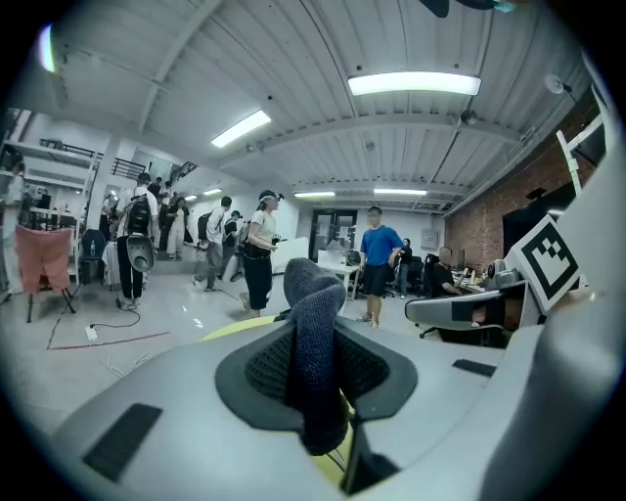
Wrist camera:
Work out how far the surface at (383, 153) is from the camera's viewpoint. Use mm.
2410 mm
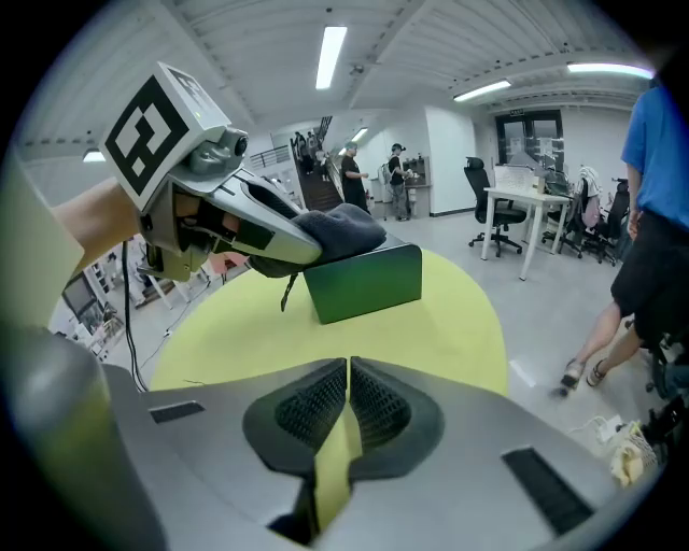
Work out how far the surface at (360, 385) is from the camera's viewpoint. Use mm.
82 mm
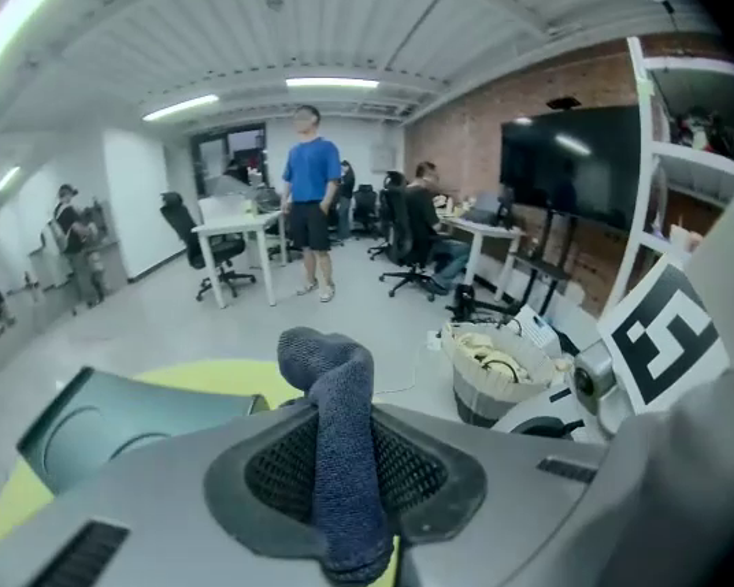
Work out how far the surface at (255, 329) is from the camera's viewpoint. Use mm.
1446 mm
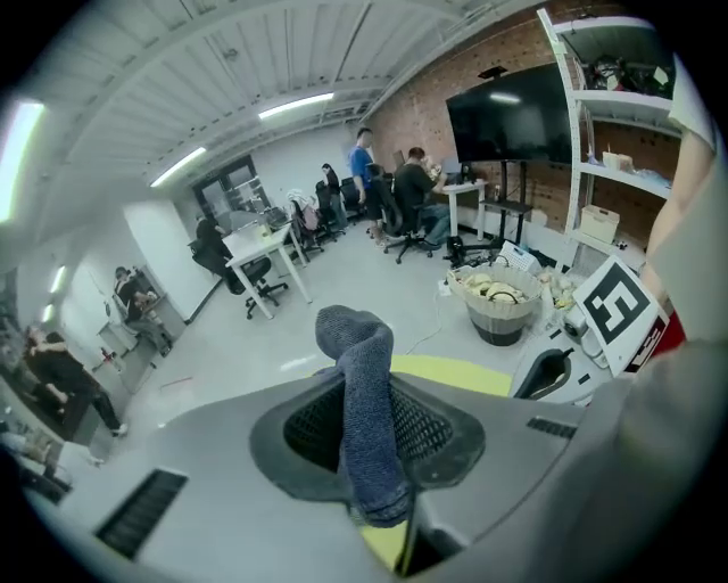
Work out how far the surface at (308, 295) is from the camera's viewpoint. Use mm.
1872 mm
